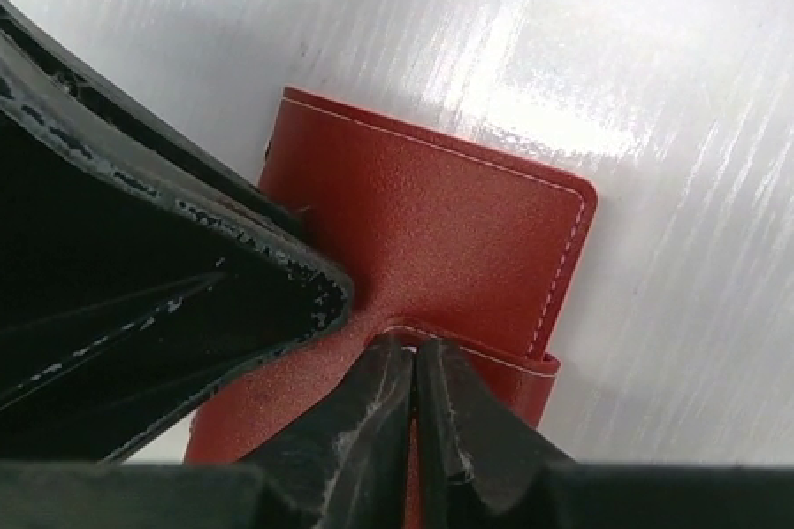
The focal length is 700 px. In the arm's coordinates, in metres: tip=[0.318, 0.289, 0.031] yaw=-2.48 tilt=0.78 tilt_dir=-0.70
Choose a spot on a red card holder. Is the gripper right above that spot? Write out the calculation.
Red card holder: pixel (455, 234)
Spot straight below the gripper: (434, 339)
Gap right in the image: about 0.008 m
Gap up in the image: about 0.027 m
Image right, in the arm's axes = (cos(yaw), sin(yaw)) = (cos(-2.48), sin(-2.48)) = (-0.789, -0.614)
Image up, in the arm's axes = (-sin(yaw), cos(yaw)) = (0.614, -0.789)
Move = gap right * image right + gap up * image up = 0.008 * (-0.789, -0.614) + 0.027 * (0.614, -0.789) = (0.010, -0.026) m
Goal = tip + move = (0.318, 0.289) + (0.010, -0.026) = (0.328, 0.263) m
Length of the move = sqrt(0.010^2 + (-0.026)^2) = 0.028 m
Lined up (within 0.02 m)? 0.028 >= 0.02, so no
